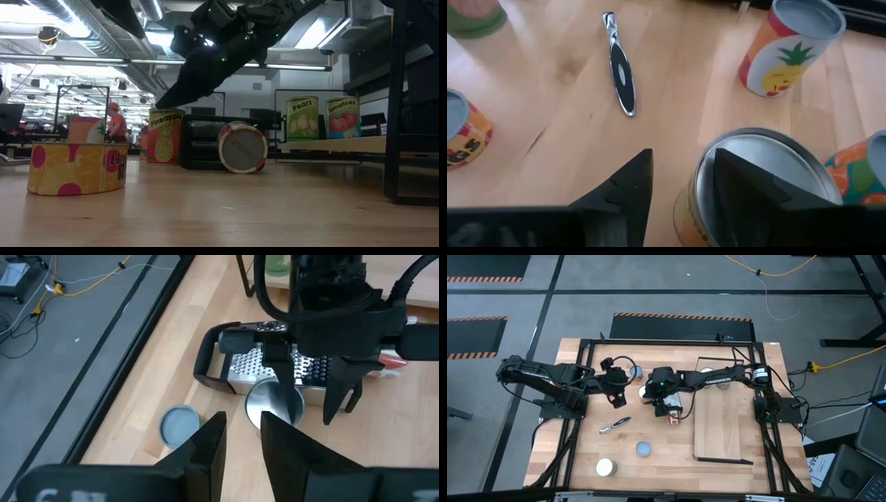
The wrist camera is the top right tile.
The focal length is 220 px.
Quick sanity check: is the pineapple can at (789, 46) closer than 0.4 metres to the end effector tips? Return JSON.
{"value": true}
